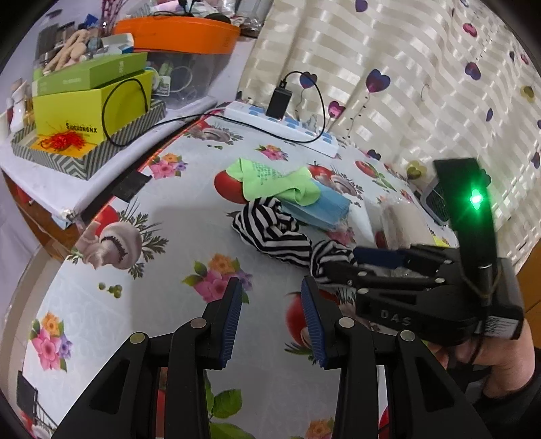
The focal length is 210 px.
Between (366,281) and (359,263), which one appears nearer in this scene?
(366,281)

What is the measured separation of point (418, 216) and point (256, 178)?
9.41 inches

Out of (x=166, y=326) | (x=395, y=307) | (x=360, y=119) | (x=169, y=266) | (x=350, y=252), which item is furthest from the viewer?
(x=360, y=119)

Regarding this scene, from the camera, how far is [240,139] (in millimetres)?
343

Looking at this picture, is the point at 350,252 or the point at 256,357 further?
the point at 350,252

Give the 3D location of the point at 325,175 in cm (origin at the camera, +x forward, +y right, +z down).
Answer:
(35.7, 10.0, -9.8)

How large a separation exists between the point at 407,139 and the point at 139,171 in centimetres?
62.5

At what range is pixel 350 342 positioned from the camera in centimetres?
6.5

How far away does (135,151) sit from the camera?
0.819ft

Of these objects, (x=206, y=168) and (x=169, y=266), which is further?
(x=206, y=168)

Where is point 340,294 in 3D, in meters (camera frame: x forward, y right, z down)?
(0.207, 0.076, 0.069)

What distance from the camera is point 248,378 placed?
13.0 cm

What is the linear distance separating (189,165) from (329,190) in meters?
0.19

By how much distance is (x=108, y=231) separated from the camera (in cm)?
16.3

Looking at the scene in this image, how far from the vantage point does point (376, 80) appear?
1.159ft

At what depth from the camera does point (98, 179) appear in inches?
7.71

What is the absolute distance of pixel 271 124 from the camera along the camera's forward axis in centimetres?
38.8

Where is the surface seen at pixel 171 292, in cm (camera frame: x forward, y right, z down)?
(15.4, -8.2, 5.3)

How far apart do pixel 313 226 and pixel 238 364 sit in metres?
0.18

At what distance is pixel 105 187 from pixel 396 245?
0.39m

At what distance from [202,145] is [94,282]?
24.8 cm

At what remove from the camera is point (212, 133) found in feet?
1.09

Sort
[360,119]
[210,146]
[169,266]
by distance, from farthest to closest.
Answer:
[360,119] → [210,146] → [169,266]
